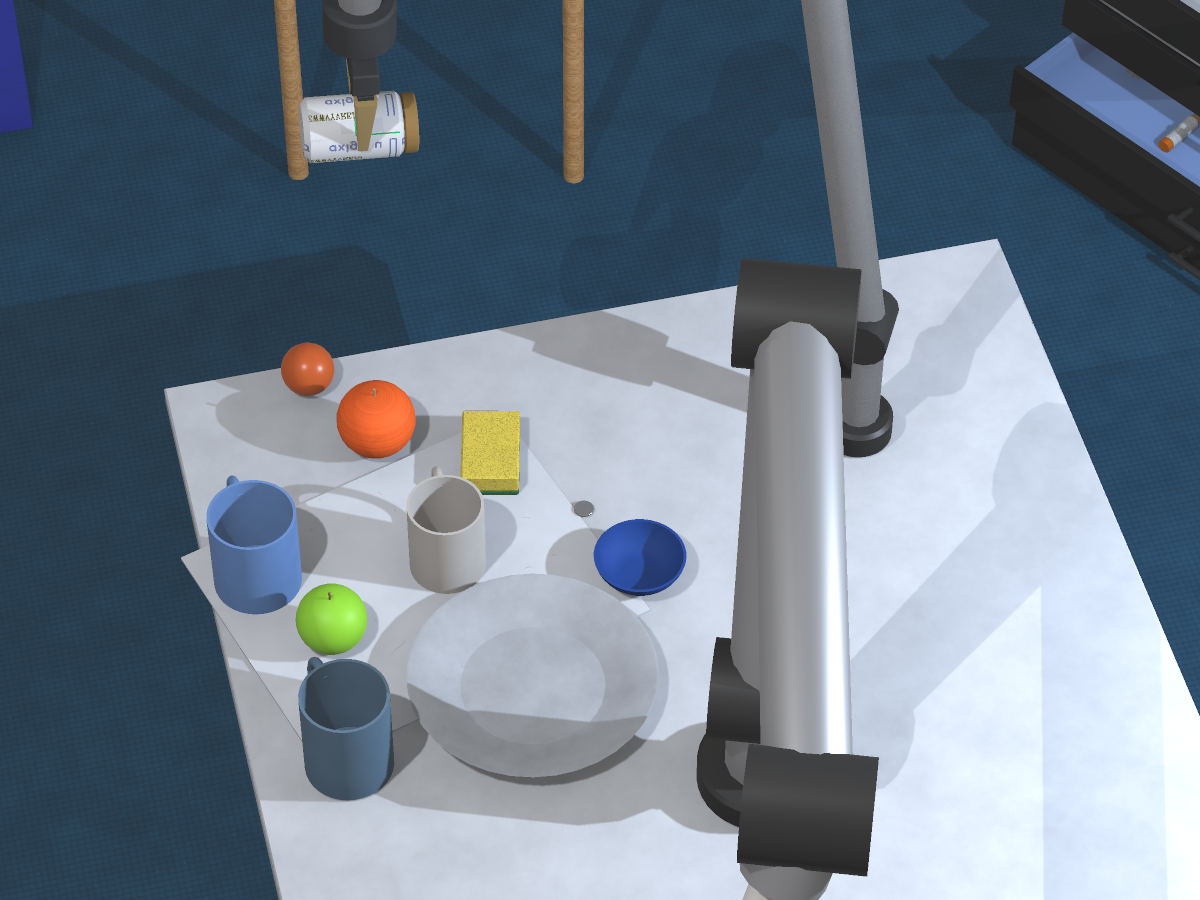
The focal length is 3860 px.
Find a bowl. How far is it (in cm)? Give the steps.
Position in the image: (640, 557)
Endpoints: (594, 557), (686, 557)
Size in pixels = 686 - 594 = 92 px
True size ≈ 9.4 cm
Depth = focal length · true size / size in pixels = 3860 · 9.4 / 92 = 394.4 cm
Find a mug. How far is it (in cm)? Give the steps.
Position in the image: (254, 546)
Endpoints: (248, 480), (260, 613)
Size in pixels = √((260 - 248)² + (613 - 480)²) = 134 px
True size ≈ 13.6 cm
Depth = focal length · true size / size in pixels = 3860 · 13.6 / 134 = 391.8 cm
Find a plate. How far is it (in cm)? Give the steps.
Position in the image: (532, 675)
Endpoints: (406, 675), (658, 675)
Size in pixels = 658 - 406 = 252 px
True size ≈ 25.1 cm
Depth = focal length · true size / size in pixels = 3860 · 25.1 / 252 = 384.5 cm
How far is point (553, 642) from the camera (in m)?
3.892
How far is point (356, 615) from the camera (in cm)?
385.0
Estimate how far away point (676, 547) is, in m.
3.949
